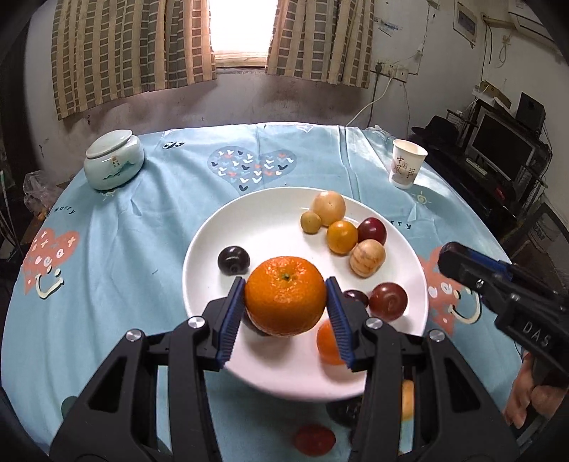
- Which way, left or right, should the white plate at (261, 222) be dragged across the image to reach the red fruit at (370, 228)?
1. right
2. left
- 1
- The paper cup stays where it is. Does the white plate at (261, 222) need to be moved left or right to reach it?
1. left
2. right
- 2
- To bring the paper cup over to the red fruit at (370, 228), does the robot need to move it down or up in the image?
1. up
2. down
- 2
- If the robot picked up the orange at (285, 289), which horizontal direction would it need to carry it to reach the paper cup?
1. left
2. right
- 2
